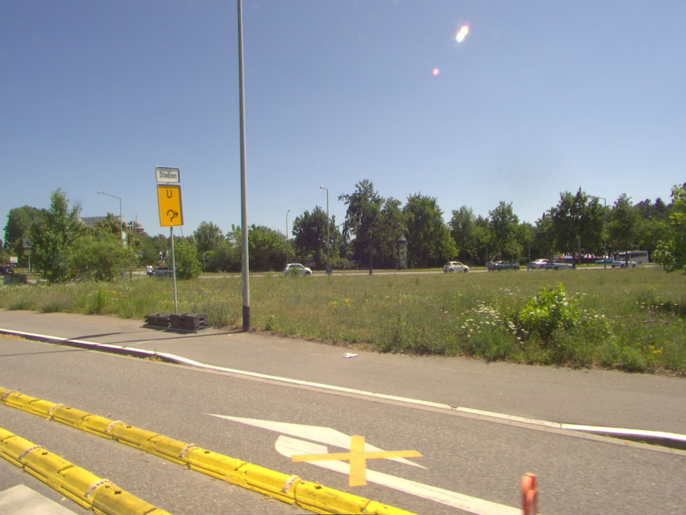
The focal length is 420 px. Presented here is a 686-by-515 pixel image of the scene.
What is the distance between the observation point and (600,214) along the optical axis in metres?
55.7

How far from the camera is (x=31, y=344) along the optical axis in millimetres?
8349

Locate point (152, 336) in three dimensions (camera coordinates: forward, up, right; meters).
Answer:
(8.55, -1.56, -3.90)

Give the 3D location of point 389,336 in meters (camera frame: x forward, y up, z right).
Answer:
(7.60, -1.37, 0.85)

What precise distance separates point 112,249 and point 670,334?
103ft

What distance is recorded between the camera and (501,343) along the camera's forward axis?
6685 millimetres

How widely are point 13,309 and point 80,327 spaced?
6.26 metres

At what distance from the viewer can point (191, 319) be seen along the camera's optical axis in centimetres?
909

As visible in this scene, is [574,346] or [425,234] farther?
[425,234]

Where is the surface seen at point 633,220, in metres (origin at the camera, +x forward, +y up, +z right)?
(59.07, 4.88, 40.22)

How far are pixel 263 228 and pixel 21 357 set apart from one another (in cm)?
6907

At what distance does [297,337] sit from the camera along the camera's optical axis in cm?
825

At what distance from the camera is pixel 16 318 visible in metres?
11.7

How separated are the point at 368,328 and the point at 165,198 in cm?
523

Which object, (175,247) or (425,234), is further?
(425,234)

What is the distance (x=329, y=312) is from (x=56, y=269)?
2322 cm

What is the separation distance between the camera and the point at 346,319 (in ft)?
30.4

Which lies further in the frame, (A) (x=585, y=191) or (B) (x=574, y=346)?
(A) (x=585, y=191)

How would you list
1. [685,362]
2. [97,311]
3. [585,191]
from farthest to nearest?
[585,191], [97,311], [685,362]

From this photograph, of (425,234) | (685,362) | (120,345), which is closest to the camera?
(685,362)

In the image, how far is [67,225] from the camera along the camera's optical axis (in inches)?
1073

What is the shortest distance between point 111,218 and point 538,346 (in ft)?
269

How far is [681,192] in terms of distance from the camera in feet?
35.1
